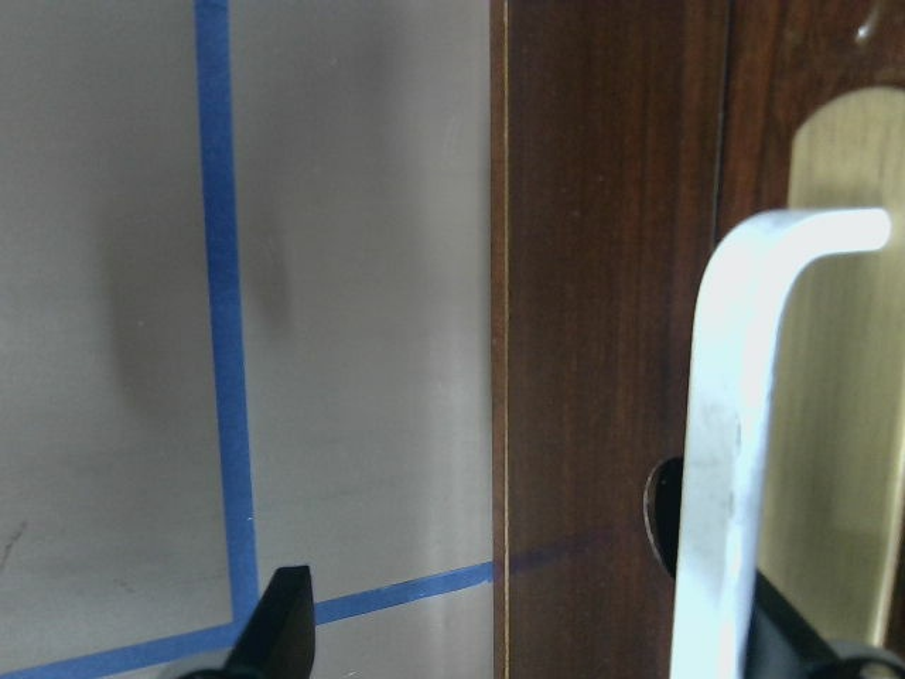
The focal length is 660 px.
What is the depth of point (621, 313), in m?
0.199
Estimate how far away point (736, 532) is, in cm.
11.5
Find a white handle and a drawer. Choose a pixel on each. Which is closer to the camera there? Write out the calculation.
White handle: pixel (720, 425), depth ≈ 11.5 cm
Drawer: pixel (761, 129), depth ≈ 14.7 cm
Comparison: 11.5 < 14.7
Answer: white handle
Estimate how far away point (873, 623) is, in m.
0.125
